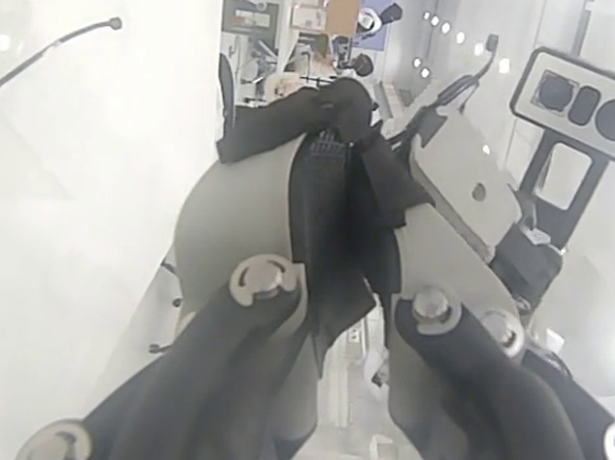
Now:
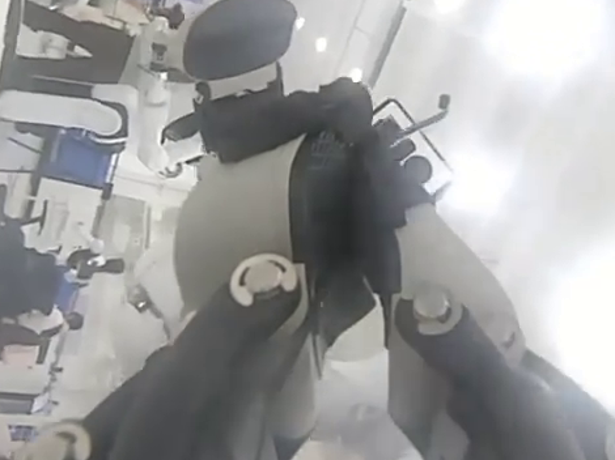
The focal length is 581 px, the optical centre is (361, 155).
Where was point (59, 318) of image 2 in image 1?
hidden
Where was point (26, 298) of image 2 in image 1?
hidden
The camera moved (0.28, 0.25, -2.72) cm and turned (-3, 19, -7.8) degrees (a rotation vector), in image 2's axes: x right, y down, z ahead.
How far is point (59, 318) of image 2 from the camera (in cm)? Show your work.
Same point in image 1: hidden, so can't triangulate
Depth ≈ 376.1 cm
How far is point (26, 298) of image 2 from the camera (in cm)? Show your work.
Same point in image 1: hidden, so can't triangulate
Depth ≈ 349.0 cm
